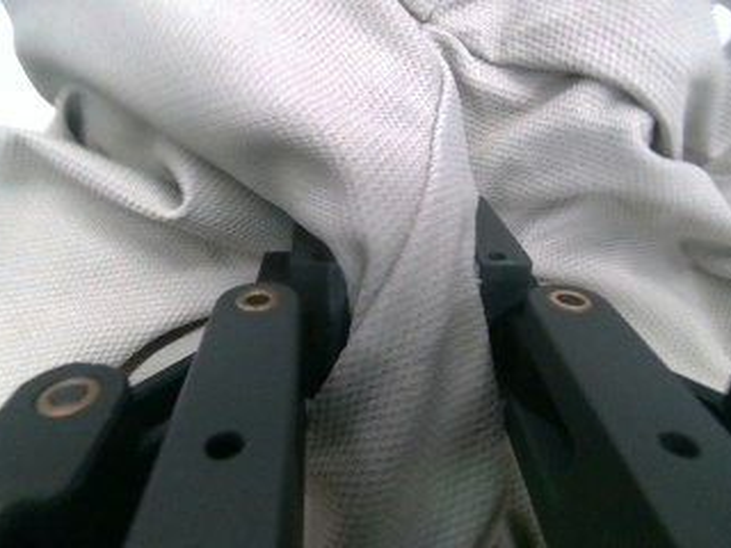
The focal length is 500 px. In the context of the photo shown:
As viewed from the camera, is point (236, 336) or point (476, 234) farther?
point (476, 234)

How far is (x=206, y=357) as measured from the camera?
2.60 inches

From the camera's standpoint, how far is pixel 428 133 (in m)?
0.089

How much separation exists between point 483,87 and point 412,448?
71 millimetres

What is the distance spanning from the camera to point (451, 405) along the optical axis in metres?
0.085

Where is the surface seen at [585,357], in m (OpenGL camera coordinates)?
(0.030, -0.011, -0.067)

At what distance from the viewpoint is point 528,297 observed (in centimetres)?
8.2

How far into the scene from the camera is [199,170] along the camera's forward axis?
9.4 centimetres

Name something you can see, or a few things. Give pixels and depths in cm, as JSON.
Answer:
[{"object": "fabric", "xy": [407, 229], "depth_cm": 8.5}]

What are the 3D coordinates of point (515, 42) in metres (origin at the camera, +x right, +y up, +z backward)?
(0.030, 0.046, -0.100)

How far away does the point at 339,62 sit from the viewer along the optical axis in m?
0.090

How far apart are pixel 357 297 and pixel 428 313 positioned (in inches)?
0.52

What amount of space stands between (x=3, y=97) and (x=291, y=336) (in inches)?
4.66

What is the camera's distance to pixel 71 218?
102 mm

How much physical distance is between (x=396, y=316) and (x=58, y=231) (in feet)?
0.242

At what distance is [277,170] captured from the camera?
0.089 metres
